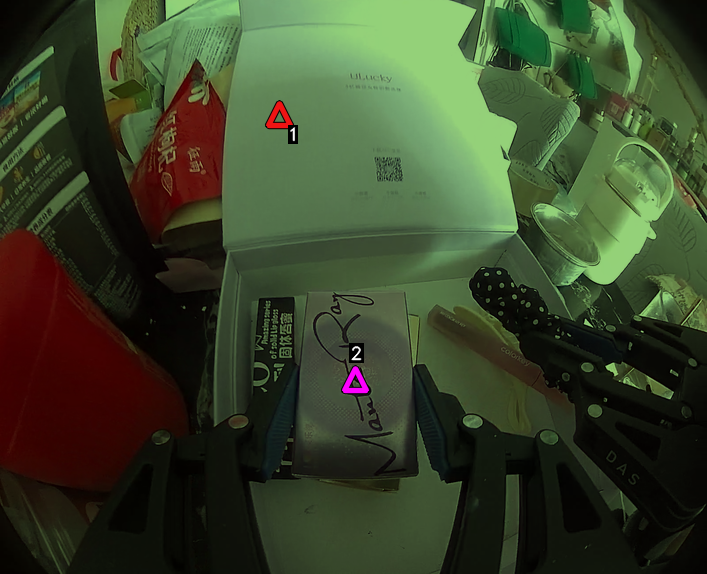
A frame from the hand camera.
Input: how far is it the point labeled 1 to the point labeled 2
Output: The straight-line distance between the point labeled 1 and the point labeled 2 is 7.0 inches.
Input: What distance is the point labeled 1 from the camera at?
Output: The scene depth at the point labeled 1 is 6.1 inches.
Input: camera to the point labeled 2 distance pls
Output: The point labeled 2 has a depth from the camera of 4.4 inches.
